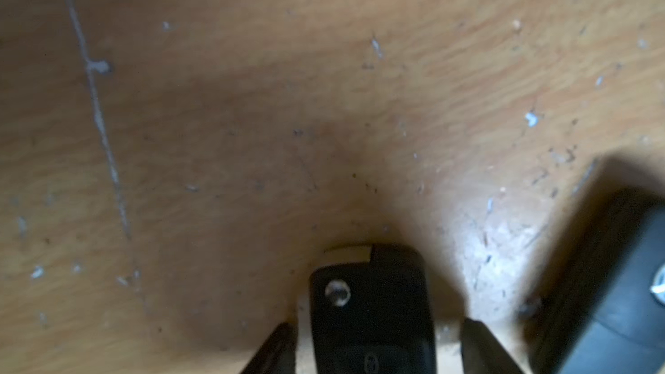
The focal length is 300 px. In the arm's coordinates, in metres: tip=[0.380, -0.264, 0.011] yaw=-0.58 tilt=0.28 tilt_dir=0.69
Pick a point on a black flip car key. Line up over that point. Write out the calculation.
Black flip car key: at (372, 339)
Spot straight below the gripper: (374, 335)
Gap right in the picture ≈ -0.002 m
Gap up in the picture ≈ 0.014 m
Picture right, in the arm's axes = (cos(yaw), sin(yaw)) = (cos(-0.58), sin(-0.58)) = (0.836, -0.548)
Picture up, in the arm's axes = (-sin(yaw), cos(yaw)) = (0.548, 0.836)
Move = gap right * picture right + gap up * picture up = -0.002 * (0.836, -0.548) + 0.014 * (0.548, 0.836) = (0.006, 0.013) m
Goal = tip + move = (0.380, -0.264) + (0.006, 0.013) = (0.386, -0.251) m
Length of the move = sqrt(0.006^2 + 0.013^2) = 0.014 m
Lined up already (within 0.02 m)? 0.014 < 0.02, so yes
